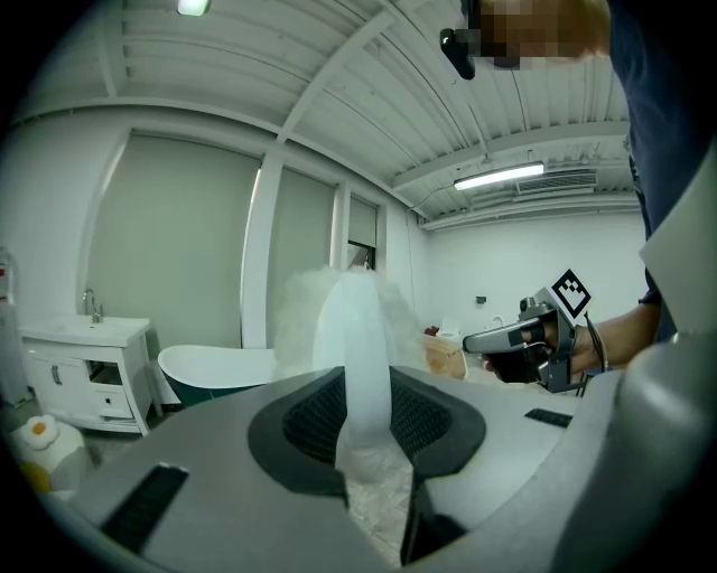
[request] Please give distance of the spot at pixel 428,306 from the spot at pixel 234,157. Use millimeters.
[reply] 3822 mm
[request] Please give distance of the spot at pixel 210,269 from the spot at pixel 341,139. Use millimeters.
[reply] 1906 mm
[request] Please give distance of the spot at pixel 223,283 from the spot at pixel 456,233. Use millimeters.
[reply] 3782 mm
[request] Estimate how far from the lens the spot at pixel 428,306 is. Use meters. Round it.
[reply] 3.38 m
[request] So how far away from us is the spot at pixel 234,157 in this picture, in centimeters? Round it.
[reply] 118 cm
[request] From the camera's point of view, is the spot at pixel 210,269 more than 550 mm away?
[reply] yes
